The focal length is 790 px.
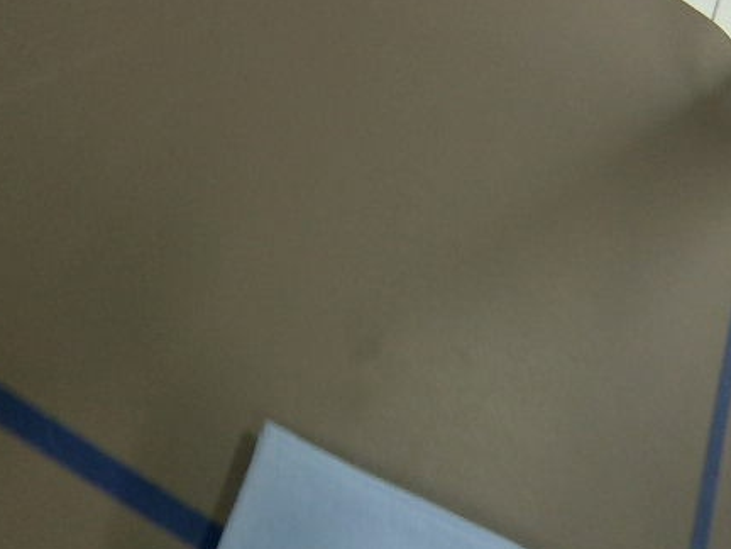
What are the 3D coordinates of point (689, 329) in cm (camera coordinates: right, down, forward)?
(16.3, 2.8, 39.7)

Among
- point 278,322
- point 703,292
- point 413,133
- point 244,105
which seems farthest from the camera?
point 703,292

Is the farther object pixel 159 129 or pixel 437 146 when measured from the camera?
pixel 437 146

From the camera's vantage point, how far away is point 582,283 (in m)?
0.37

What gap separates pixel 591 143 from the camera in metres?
0.41

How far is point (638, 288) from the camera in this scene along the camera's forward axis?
1.278 feet

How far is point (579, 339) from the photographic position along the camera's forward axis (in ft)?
1.18

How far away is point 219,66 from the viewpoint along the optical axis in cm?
31.8

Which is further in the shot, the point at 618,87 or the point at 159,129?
the point at 618,87

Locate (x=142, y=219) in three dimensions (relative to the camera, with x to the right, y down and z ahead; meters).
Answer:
(-0.080, -0.020, 0.282)

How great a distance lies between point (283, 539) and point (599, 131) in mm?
269

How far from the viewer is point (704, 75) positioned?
0.48 m

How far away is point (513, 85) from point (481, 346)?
0.14m

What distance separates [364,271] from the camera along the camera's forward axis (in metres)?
0.32

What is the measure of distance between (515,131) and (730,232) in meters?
0.15

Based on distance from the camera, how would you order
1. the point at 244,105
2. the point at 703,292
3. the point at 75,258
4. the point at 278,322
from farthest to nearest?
the point at 703,292 > the point at 244,105 > the point at 278,322 > the point at 75,258

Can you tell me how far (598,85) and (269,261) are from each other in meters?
0.23

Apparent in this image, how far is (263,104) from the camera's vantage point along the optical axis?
32.2cm

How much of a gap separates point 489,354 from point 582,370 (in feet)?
0.17

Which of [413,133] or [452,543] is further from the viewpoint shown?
[413,133]

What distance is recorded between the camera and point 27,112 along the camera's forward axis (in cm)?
27.5

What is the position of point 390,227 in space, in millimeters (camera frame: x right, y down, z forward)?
(10, -20, 332)

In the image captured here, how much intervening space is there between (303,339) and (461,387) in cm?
7.1
